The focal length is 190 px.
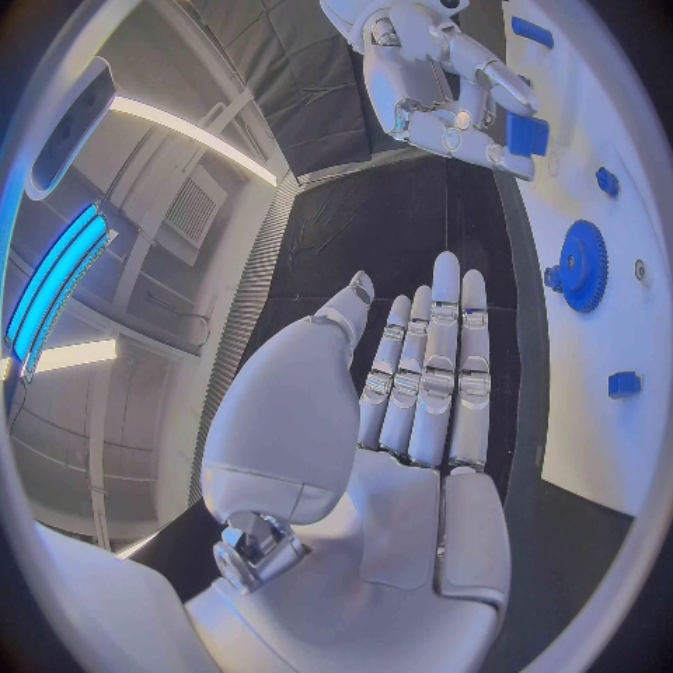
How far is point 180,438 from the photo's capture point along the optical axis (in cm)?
129.6

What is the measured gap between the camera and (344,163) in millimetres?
1090

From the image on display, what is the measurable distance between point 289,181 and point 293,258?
0.906m

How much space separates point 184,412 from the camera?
1.348m

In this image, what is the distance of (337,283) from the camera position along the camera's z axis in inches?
36.11

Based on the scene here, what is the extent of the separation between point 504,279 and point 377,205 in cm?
68.4

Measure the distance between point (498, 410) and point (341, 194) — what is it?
1226 millimetres

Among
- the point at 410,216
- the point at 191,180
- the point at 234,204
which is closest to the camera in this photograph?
the point at 410,216

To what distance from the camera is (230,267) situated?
1.612m

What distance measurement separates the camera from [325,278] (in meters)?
0.964

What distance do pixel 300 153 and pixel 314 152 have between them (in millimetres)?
103

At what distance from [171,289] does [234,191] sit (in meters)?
1.233

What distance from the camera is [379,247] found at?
0.848 metres

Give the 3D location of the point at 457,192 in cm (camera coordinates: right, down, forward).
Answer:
(57.3, -57.2, 71.3)

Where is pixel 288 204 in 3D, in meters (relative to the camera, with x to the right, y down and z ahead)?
(-0.430, -0.916, 1.412)

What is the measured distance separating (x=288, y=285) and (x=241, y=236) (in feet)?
3.509

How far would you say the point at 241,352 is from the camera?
1206mm

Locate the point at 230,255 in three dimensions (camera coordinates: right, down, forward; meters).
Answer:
(-1.100, -0.684, 1.674)

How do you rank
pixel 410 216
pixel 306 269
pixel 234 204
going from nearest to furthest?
pixel 410 216 < pixel 306 269 < pixel 234 204

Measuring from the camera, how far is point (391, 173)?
3.077ft

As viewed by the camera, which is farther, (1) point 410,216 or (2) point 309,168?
(2) point 309,168

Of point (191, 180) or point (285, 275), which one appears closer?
point (285, 275)

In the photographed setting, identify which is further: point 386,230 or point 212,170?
point 212,170
